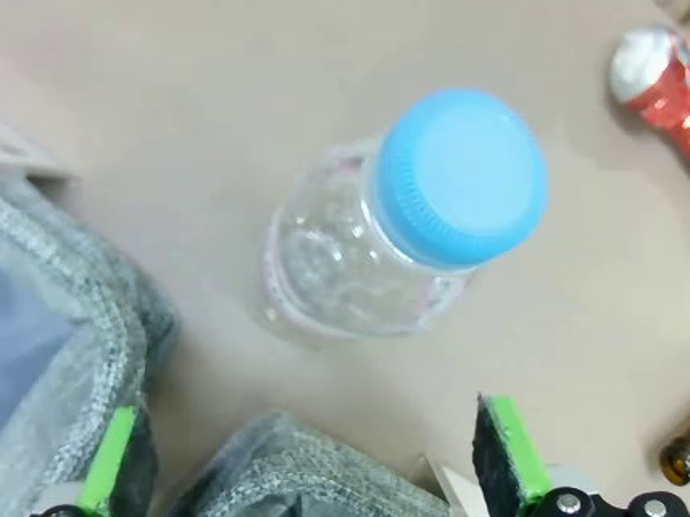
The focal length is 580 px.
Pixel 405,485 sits 0.216 m from the camera.
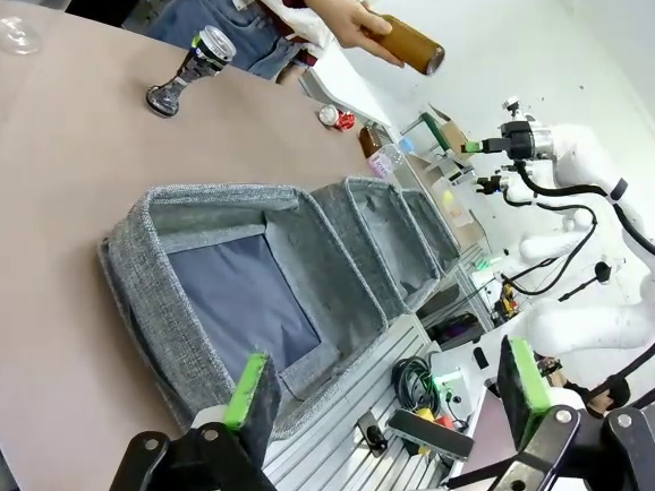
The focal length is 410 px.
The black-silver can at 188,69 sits 0.468 m from the camera.
